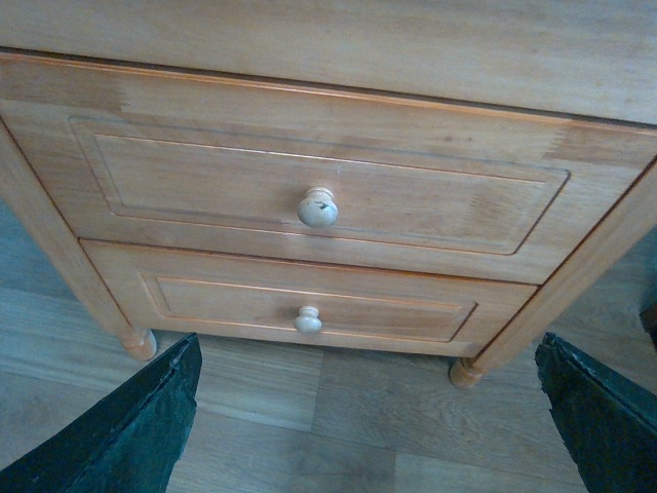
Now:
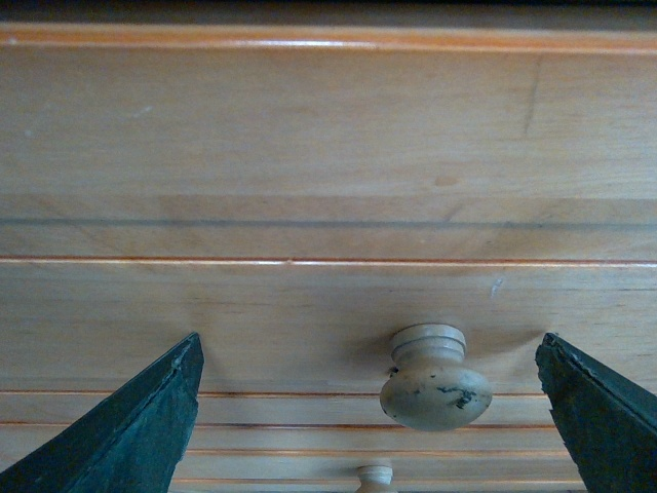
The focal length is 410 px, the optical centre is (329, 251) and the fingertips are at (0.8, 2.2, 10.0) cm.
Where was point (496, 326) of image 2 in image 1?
[343, 189]
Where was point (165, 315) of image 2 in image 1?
[221, 173]
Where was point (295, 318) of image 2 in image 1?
[269, 179]
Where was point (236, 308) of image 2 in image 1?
[247, 171]
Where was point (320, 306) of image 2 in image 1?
[278, 173]
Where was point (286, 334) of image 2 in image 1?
[266, 187]
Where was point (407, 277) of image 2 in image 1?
[307, 162]
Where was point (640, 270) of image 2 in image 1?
[384, 167]
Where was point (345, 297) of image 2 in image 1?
[287, 169]
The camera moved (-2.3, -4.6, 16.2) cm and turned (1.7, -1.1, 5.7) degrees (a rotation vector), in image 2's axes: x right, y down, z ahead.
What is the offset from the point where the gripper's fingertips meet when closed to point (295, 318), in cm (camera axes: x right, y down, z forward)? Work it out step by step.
In image 1: (269, 179)
Lens distortion: small
With the camera's turn undone = (269, 179) rotated by (-1.7, 1.1, -5.7) degrees = (271, 198)
Disparity in y = 198 − 318 = -120 px
Pixels from centre = 198 − 251 = -53 px
Depth = (focal length × move down − pixels from centre × move ahead) ÷ disparity = (410 × (-4.6) − (-53) × 16.2) ÷ (-120) = (-1886 − (-858.6)) ÷ (-120) = -1027.4 ÷ (-120) = 8.6 cm
Right of the camera = (x − centre x) × depth ÷ focal length = (295 − 329) × 8.6 ÷ 410 = -0.7 cm
Down from the camera = (y − centre y) × depth ÷ focal length = (318 − 251) × 8.6 ÷ 410 = 1.4 cm
Offset = (right, down, depth) − fingertips = (-0.7, 1.4, 8.6) − (0.8, 2.2, 10.0) = (-1.5, -0.8, -1.4) cm
Between the fingers? maybe
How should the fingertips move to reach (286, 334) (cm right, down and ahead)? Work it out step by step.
In image 1: (266, 187)
Lens distortion: small
With the camera's turn undone = (266, 187) rotated by (-1.7, 1.1, -5.7) degrees = (269, 206)
Disparity in y = 206 − 334 = -128 px
Pixels from centre = 206 − 251 = -45 px
Depth = (focal length × move down − pixels from centre × move ahead) ÷ disparity = (410 × (-4.6) − (-45) × 16.2) ÷ (-128) = (-1886 − (-729)) ÷ (-128) = -1157 ÷ (-128) = 9.0 cm
Right of the camera = (x − centre x) × depth ÷ focal length = (286 − 329) × 9.0 ÷ 410 = -0.9 cm
Down from the camera = (y − centre y) × depth ÷ focal length = (334 − 251) × 9.0 ÷ 410 = 1.8 cm
Offset = (right, down, depth) − fingertips = (-0.9, 1.8, 9.0) − (0.8, 2.2, 10.0) = (-1.7, -0.4, -1.0) cm
Between the fingers? yes
